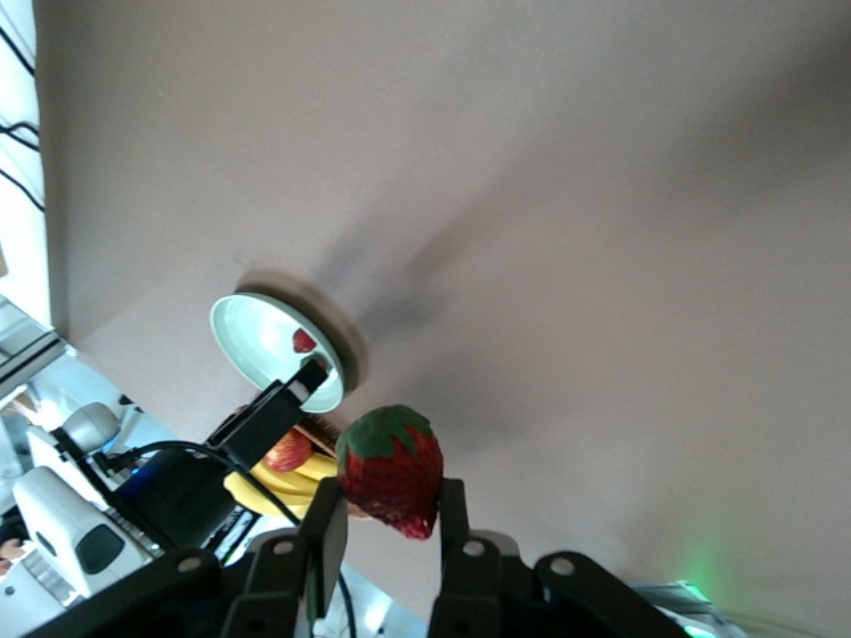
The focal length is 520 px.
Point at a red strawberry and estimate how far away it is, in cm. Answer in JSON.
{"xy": [388, 468], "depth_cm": 14.0}
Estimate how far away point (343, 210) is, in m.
0.470
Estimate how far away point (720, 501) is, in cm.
50.0
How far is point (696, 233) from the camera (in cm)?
34.3
